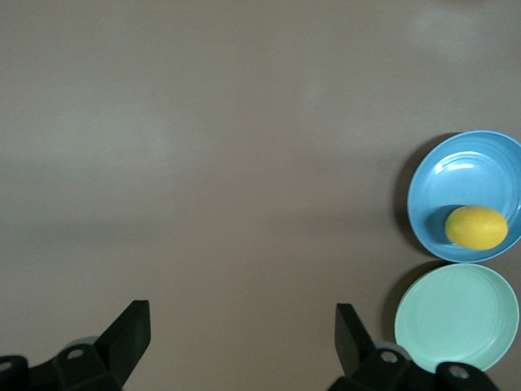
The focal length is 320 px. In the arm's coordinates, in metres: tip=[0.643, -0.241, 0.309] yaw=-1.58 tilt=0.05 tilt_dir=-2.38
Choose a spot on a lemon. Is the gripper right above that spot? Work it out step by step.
Lemon: at (473, 227)
Going straight down, the gripper lands at: (248, 214)
Gap right in the picture: about 0.305 m
Gap up in the picture: about -0.014 m
Picture right, in the arm's axes = (cos(yaw), sin(yaw)) = (cos(-1.58), sin(-1.58)) = (-0.009, -1.000)
Picture up, in the arm's axes = (-sin(yaw), cos(yaw)) = (1.000, -0.009)
Move = gap right * picture right + gap up * picture up = 0.305 * (-0.009, -1.000) + (-0.014) * (1.000, -0.009) = (-0.017, -0.305) m
New position = tip + move = (0.643, -0.241) + (-0.017, -0.305) = (0.626, -0.546) m
Length of the move = sqrt((-0.017)^2 + (-0.305)^2) = 0.305 m
Lined up (within 0.02 m)? 0.305 >= 0.02, so no
